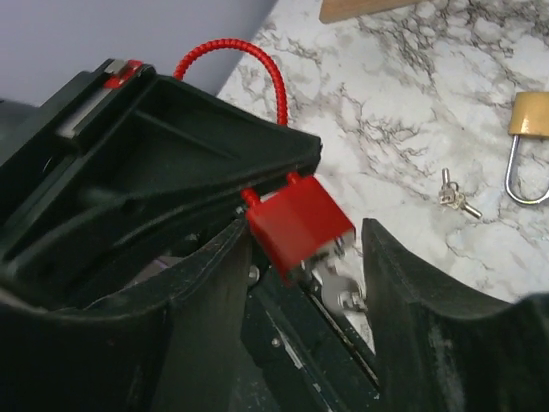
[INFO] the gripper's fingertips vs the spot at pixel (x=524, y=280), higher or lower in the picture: higher
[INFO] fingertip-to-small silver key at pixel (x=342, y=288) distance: 35.9 cm
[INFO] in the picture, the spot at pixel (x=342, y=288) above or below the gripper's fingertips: below
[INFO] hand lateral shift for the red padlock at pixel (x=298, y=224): 0.3 cm to the left
